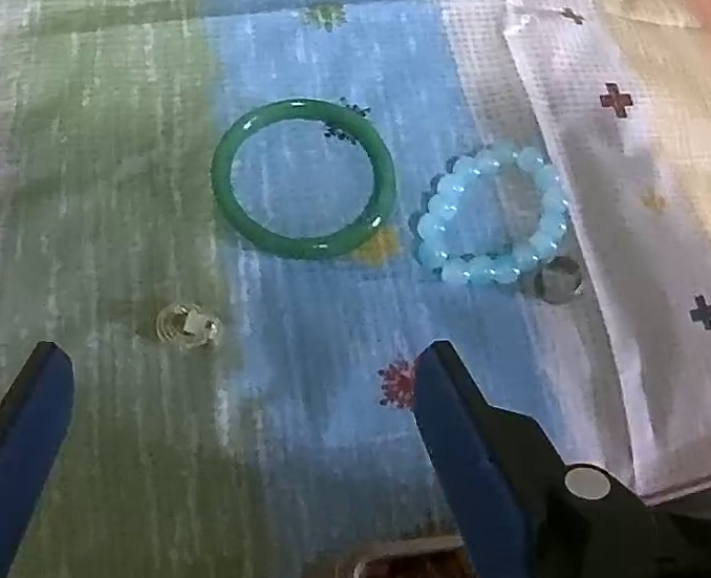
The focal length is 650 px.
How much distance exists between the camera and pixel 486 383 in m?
0.24

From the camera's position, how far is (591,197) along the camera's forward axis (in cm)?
27.8

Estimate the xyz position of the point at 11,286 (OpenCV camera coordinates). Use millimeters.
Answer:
(-123, 2, 210)

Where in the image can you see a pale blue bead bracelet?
[494,215]

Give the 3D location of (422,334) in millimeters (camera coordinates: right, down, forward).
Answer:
(25, 17, 241)

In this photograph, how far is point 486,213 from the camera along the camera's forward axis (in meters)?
0.27

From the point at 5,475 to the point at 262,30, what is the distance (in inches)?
9.88

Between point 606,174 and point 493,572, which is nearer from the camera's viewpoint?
point 493,572

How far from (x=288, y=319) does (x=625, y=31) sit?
256 millimetres

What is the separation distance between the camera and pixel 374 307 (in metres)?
0.24

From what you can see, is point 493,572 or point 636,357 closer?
point 493,572

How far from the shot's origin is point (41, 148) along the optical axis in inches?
9.32

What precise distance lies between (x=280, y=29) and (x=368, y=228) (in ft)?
0.36

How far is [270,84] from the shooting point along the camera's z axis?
0.894 feet

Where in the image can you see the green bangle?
(303, 178)

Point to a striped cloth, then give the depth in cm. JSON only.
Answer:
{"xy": [115, 47], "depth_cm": 26.4}

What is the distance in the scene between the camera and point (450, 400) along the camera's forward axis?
4.15 inches

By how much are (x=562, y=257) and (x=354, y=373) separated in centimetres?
10.3

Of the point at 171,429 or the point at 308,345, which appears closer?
the point at 171,429

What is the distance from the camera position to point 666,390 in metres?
0.25
